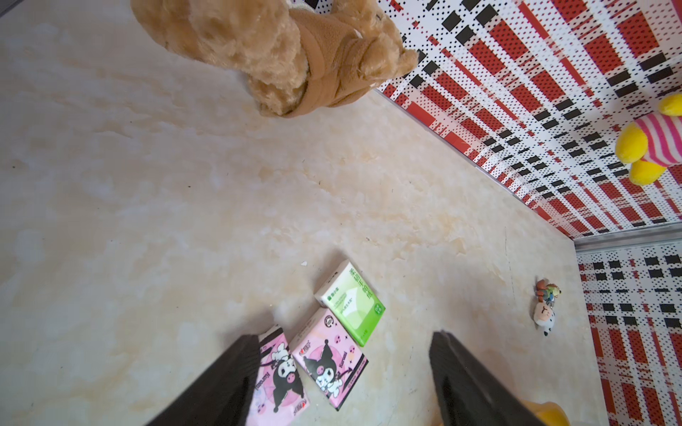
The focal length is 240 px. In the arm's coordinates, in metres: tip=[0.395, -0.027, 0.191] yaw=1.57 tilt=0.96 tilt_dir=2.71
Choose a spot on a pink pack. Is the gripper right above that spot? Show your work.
Pink pack: at (328, 354)
Where the gripper would land: (252, 324)
Gap right in the picture ≈ 0.071 m
Gap up in the picture ≈ -0.026 m
Picture right, in the arm's axes = (cos(yaw), sin(yaw)) = (cos(1.57), sin(1.57)) = (0.001, 1.000)
Picture up, in the arm's axes = (-sin(yaw), cos(yaw)) = (-1.000, 0.001)
Move = gap right · picture right + gap up · picture up = 0.071 · (0.001, 1.000) + (-0.026) · (-1.000, 0.001) = (0.026, 0.071) m
Goal = tip + move = (0.395, -0.027) + (0.026, 0.071) = (0.421, 0.044) m
Distance to move = √(0.026² + 0.071²) = 0.076 m
Lined up (within 0.02 m)? 0.076 ≥ 0.02, so no
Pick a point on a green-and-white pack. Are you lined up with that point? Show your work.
Green-and-white pack: at (346, 295)
Where the gripper would land: (252, 324)
Gap right in the picture ≈ 0.092 m
Gap up in the picture ≈ 0.027 m
Picture right, in the arm's axes = (cos(yaw), sin(yaw)) = (cos(1.57), sin(1.57)) = (0.001, 1.000)
Picture up, in the arm's axes = (-sin(yaw), cos(yaw)) = (-1.000, 0.001)
Move = gap right · picture right + gap up · picture up = 0.092 · (0.001, 1.000) + 0.027 · (-1.000, 0.001) = (-0.027, 0.092) m
Goal = tip + move = (0.395, -0.027) + (-0.027, 0.092) = (0.368, 0.065) m
Distance to move = √((-0.027)² + 0.092²) = 0.096 m
Lined up (within 0.02 m)? 0.096 ≥ 0.02, so no
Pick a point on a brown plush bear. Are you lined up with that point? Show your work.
Brown plush bear: at (313, 59)
Where the gripper would land: (252, 324)
Gap right in the picture ≈ 0.008 m
Gap up in the picture ≈ 0.231 m
Picture right, in the arm's axes = (cos(yaw), sin(yaw)) = (cos(1.57), sin(1.57)) = (0.001, 1.000)
Picture up, in the arm's axes = (-sin(yaw), cos(yaw)) = (-1.000, 0.001)
Move = gap right · picture right + gap up · picture up = 0.008 · (0.001, 1.000) + 0.231 · (-1.000, 0.001) = (-0.231, 0.008) m
Goal = tip + move = (0.395, -0.027) + (-0.231, 0.008) = (0.164, -0.019) m
Distance to move = √((-0.231)² + 0.008²) = 0.231 m
Lined up (within 0.02 m)? 0.231 ≥ 0.02, so no
